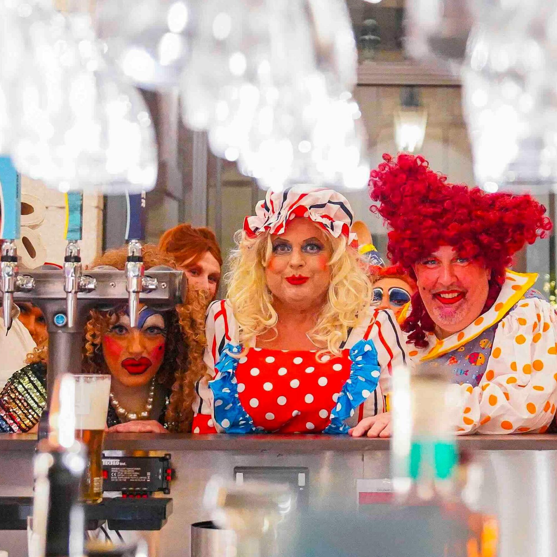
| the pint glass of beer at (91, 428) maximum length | 0.18 m |
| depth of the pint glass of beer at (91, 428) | 2.17 m |
